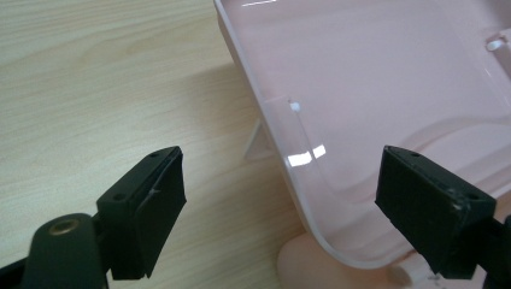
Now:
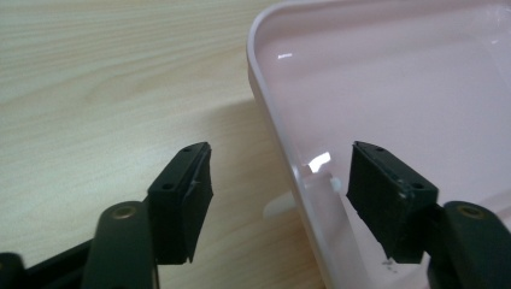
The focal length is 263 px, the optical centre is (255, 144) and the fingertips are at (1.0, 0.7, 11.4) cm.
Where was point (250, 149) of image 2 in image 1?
[231, 105]
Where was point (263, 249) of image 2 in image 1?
[246, 193]
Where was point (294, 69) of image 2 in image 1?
[263, 16]
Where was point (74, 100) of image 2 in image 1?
[70, 61]
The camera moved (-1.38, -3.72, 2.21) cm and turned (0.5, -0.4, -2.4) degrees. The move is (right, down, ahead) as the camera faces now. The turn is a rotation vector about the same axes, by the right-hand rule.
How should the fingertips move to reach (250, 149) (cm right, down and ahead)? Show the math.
In image 1: (231, 105)
Lens distortion: small
With the camera's turn undone = (231, 105) rotated by (-0.5, 0.4, 2.4) degrees = (234, 106)
Shift in y = 106 − 149 = -43 px
Pixels from centre = 106 − 144 = -38 px
Depth = (focal length × move down − pixels from centre × move ahead) ÷ shift = (263 × (-3.72) − (-38) × 2.21) ÷ (-43) = (-978.36 − (-83.98)) ÷ (-43) = -894.38 ÷ (-43) = 20.8 cm
Right of the camera = (x − centre x) × depth ÷ focal length = (250 − 255) × 20.8 ÷ 263 = -0.4 cm
Down from the camera = (y − centre y) × depth ÷ focal length = (149 − 144) × 20.8 ÷ 263 = 0.4 cm
Offset = (right, down, depth) − fingertips = (-0.4, 0.4, 20.8) − (1.0, 0.7, 11.4) = (-1.4, -0.3, 9.4) cm
Between the fingers? no
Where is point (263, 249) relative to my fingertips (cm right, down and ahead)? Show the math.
In image 1: (246, 193)
Lens distortion: small
With the camera's turn undone = (246, 193) rotated by (-0.5, 0.4, 2.4) degrees = (246, 195)
Shift in y = 195 − 249 = -54 px
Pixels from centre = 195 − 144 = 51 px
Depth = (focal length × move down − pixels from centre × move ahead) ÷ shift = (263 × (-3.72) − 51 × 2.21) ÷ (-54) = (-978.36 − 112.71) ÷ (-54) = -1091.07 ÷ (-54) = 20.2 cm
Right of the camera = (x − centre x) × depth ÷ focal length = (263 − 255) × 20.2 ÷ 263 = 0.6 cm
Down from the camera = (y − centre y) × depth ÷ focal length = (249 − 144) × 20.2 ÷ 263 = 8.1 cm
Offset = (right, down, depth) − fingertips = (0.6, 8.1, 20.2) − (1.0, 0.7, 11.4) = (-0.4, 7.4, 8.8) cm
Between the fingers? no
